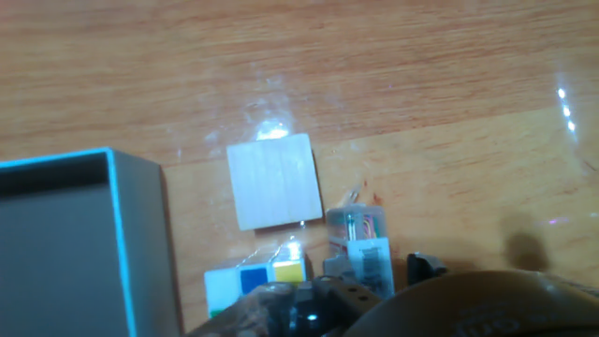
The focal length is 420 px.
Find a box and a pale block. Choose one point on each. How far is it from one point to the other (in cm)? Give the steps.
Box: at (88, 285), depth ~ 28.3 cm
Pale block: at (271, 164), depth ~ 24.1 cm
Difference across the image ~ 14.9 cm
Depth difference = 28.3 - 24.1 = 4.2 cm
Distance = sqrt(difference across the image**2 + depth difference**2) = sqrt(14.9**2 + 4.2**2) = 15.5 cm
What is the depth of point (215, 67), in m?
0.296
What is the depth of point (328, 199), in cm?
29.0
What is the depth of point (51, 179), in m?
0.267
